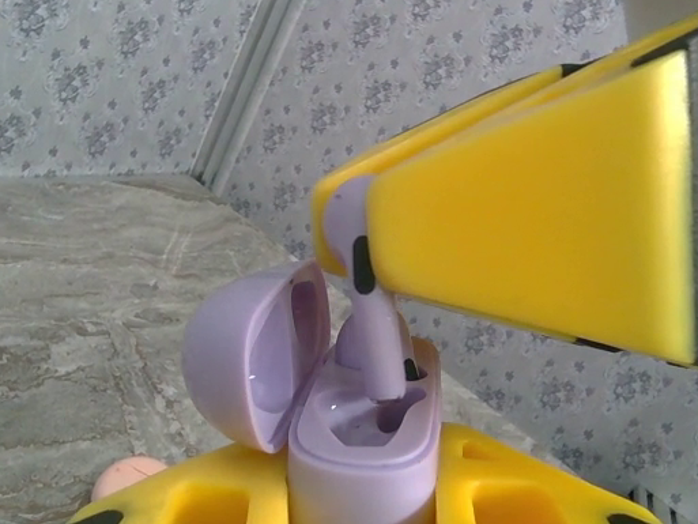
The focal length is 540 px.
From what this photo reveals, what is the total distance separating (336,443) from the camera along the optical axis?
68 mm

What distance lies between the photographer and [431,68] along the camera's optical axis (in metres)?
0.674

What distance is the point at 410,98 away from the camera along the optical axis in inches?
27.29

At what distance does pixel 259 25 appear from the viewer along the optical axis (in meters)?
0.747

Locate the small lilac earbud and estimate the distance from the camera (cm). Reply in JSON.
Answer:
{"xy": [372, 332], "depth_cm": 7.5}

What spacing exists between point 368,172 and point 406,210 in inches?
0.95

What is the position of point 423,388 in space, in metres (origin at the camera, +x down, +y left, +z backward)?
(0.019, -0.011, -0.081)

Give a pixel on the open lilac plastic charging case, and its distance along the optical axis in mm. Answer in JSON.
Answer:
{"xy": [362, 462], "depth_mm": 64}

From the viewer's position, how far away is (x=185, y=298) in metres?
0.519

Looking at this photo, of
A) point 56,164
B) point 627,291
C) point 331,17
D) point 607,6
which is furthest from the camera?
point 331,17

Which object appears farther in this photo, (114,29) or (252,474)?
(114,29)

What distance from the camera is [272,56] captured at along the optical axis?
76.6 centimetres

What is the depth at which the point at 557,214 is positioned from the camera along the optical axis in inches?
2.38

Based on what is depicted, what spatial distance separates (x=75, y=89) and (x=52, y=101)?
1.14 inches

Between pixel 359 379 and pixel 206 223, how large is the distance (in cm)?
61.9

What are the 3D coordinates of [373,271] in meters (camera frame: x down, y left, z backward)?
(0.001, -0.003, -0.072)

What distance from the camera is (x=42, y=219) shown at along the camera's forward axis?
51.6 cm

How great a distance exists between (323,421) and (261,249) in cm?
62.4

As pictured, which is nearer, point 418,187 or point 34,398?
point 418,187
